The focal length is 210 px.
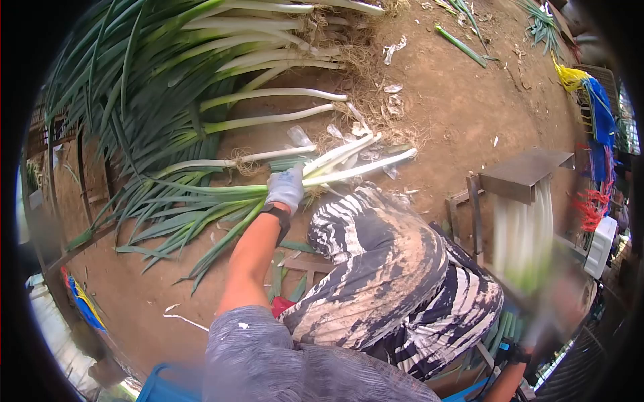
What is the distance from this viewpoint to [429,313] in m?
0.292

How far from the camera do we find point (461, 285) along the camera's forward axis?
0.281m

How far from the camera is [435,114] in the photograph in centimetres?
53.6

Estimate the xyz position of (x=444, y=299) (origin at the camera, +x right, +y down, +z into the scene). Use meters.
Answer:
(0.192, 0.157, 0.287)

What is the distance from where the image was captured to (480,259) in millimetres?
442

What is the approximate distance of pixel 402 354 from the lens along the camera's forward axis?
0.283 m

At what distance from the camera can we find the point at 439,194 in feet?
1.942

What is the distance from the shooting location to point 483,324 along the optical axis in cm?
21.2

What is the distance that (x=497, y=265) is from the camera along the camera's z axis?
1.341ft

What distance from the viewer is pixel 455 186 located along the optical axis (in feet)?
1.919
